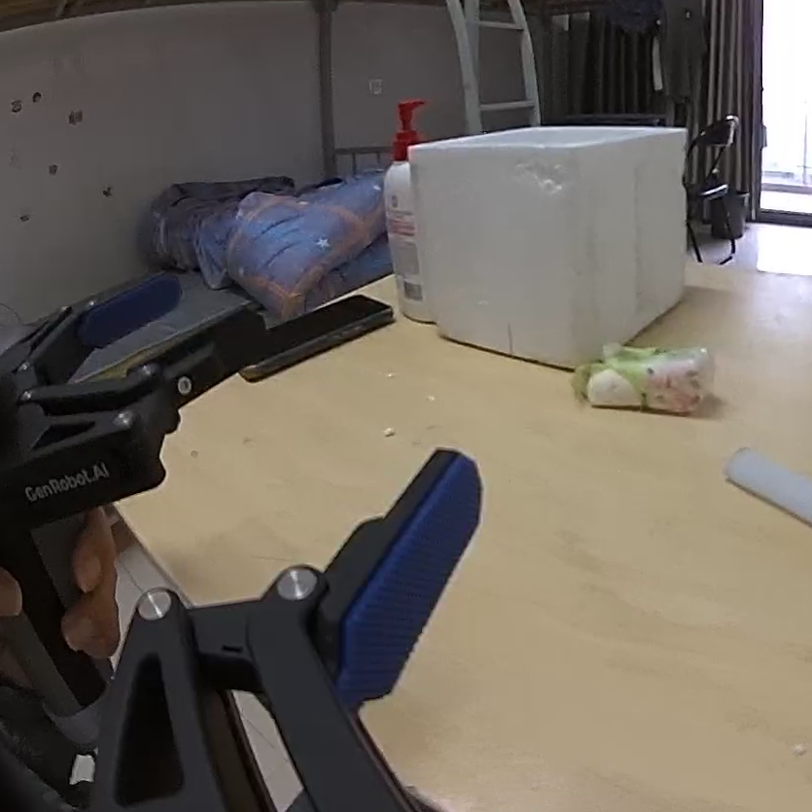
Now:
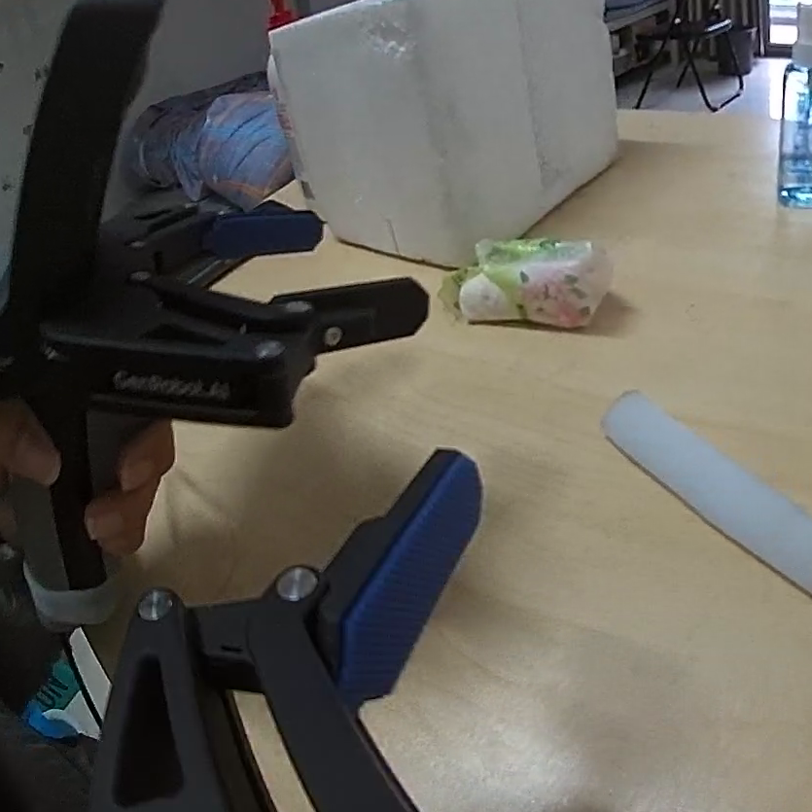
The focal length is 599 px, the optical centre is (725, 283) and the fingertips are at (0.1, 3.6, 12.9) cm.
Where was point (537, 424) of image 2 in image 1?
[671, 474]
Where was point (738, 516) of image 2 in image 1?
out of view
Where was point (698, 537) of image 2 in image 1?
[807, 536]
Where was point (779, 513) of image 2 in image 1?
out of view
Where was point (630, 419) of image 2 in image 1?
[747, 466]
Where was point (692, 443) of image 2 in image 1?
[797, 480]
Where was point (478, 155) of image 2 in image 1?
[601, 280]
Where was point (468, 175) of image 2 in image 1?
[593, 295]
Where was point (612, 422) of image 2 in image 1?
[733, 468]
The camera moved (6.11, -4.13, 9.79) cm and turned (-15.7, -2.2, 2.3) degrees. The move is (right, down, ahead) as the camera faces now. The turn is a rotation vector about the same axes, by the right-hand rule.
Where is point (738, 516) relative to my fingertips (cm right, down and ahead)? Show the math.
Same point in image 1: out of view, so can't triangulate
Depth ≈ 18.1 cm
Right of the camera ≈ 0.4 cm
Down from the camera ≈ 7.5 cm
Offset = (right, down, depth) - fingertips = (0.4, 7.5, 18.1) - (0.1, 3.6, 12.9) = (0.3, 3.9, 5.2) cm
Between the fingers? no
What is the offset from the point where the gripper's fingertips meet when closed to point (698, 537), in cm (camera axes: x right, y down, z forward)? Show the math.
Same point in image 1: (807, 536)
Lens distortion: noticeable, but triangulation still works here
With the camera's turn undone = (807, 536) rotated by (15.7, 2.2, -2.3) degrees = (830, 356)
Parallax in y = 356 - 537 = -181 px
Pixels from centre = 356 - 283 = 73 px
Depth = (focal length × move down - pixels from centre × move ahead) / parallax = (599 × (-4.13) - 73 × 9.79) / (-181) = (-2473.87 - 714.67) / (-181) = -3188.54 / (-181) = 17.6 cm
Right of the camera ≈ -0.9 cm
Down from the camera ≈ 8.0 cm
Offset = (right, down, depth) - fingertips = (-0.9, 8.0, 17.6) - (0.1, 3.6, 12.9) = (-1.0, 4.4, 4.7) cm
Between the fingers? no
